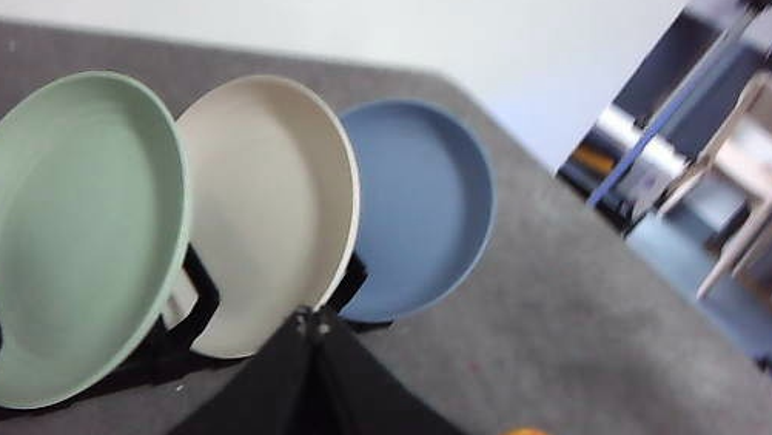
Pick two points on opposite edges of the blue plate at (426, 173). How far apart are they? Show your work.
True span ≈ 18.1 cm
Opposite edges: (418, 102), (418, 310)
Span in the image = 310 - 102 = 208 px
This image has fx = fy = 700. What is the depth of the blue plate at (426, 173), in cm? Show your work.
Depth = focal length × true span / span in the image = 700 × 18.1 / 208 = 60.9 cm
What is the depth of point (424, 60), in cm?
118.0
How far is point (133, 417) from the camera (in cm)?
46.0
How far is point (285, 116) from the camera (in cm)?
50.5
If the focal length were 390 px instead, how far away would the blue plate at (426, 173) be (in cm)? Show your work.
Depth = focal length × true span / span in the image = 390 × 18.1 / 208 = 33.9 cm
